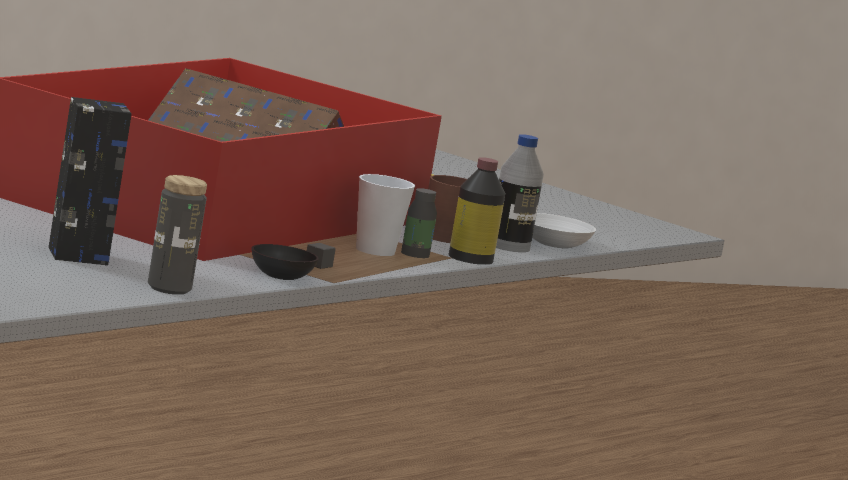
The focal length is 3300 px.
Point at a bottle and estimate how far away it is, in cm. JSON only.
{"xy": [478, 215], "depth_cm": 486.7}
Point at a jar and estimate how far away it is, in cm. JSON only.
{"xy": [177, 235], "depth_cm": 435.8}
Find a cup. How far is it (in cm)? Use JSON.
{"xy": [381, 213], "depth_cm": 480.5}
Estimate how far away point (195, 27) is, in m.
7.554
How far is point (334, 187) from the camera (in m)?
4.856
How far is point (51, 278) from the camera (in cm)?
435.3
